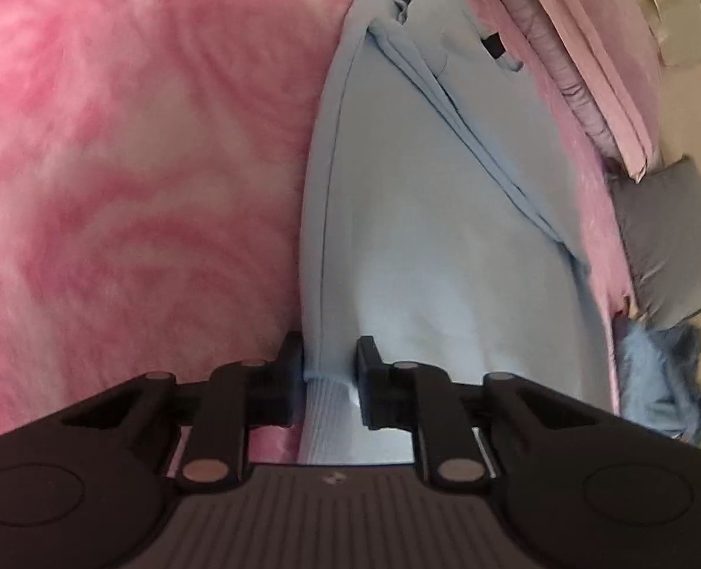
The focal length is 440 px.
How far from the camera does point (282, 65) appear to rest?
19.6 centimetres

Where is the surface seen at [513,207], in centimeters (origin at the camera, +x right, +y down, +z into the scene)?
(14.9, -6.8, 37.2)

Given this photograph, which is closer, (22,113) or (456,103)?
(22,113)

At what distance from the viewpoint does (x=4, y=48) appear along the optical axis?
0.310 feet

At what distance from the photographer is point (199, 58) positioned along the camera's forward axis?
0.158 metres

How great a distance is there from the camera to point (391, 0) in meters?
0.283

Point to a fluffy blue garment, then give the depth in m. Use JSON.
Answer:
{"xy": [659, 382], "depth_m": 0.689}

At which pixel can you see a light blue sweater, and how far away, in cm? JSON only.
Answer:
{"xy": [430, 218], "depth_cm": 24.8}

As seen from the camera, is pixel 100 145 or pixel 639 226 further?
pixel 639 226

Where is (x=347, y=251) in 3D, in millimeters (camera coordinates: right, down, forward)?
(-1, -14, 184)

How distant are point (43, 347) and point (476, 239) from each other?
0.259 m

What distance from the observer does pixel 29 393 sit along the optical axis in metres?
0.094

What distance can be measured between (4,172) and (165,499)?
0.352ft

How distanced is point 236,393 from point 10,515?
0.053 metres

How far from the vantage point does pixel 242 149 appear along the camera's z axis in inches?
6.55

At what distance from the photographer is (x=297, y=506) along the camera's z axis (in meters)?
0.056

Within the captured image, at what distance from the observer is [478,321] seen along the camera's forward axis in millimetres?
260

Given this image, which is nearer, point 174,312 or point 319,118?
point 174,312

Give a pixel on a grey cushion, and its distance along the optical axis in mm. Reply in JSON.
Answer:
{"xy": [676, 235], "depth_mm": 869}

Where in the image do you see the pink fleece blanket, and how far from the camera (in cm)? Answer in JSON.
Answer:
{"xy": [79, 130], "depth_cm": 11.6}

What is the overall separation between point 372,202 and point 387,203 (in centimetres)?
1.3
